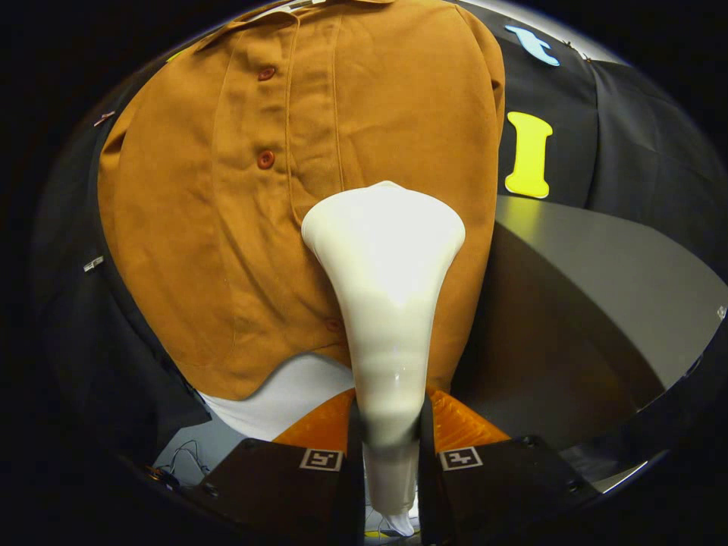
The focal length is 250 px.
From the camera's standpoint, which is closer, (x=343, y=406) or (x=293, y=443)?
(x=293, y=443)

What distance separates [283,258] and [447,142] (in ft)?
0.501

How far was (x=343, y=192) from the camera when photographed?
15.8 cm

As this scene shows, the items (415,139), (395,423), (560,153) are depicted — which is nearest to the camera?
(395,423)

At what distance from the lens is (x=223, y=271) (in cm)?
19.1

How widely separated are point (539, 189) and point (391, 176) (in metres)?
0.731

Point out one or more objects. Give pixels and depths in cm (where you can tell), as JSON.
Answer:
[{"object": "shirt", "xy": [243, 220], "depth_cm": 17.4}, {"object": "grey table", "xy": [607, 304]}]

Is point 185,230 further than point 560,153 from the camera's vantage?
No

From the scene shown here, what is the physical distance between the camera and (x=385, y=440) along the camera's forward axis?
0.324 feet

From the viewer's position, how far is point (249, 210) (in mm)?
173

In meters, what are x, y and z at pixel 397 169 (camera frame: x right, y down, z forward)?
(0.022, -0.085, 0.161)

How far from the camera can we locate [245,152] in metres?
0.154

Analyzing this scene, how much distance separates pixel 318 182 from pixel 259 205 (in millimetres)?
48

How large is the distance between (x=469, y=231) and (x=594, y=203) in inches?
36.75

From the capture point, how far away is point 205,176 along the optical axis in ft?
0.531

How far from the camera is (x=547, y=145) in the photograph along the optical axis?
0.515 meters

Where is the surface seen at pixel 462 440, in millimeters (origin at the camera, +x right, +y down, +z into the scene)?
(37, 78, 72)

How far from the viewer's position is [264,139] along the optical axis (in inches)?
5.89
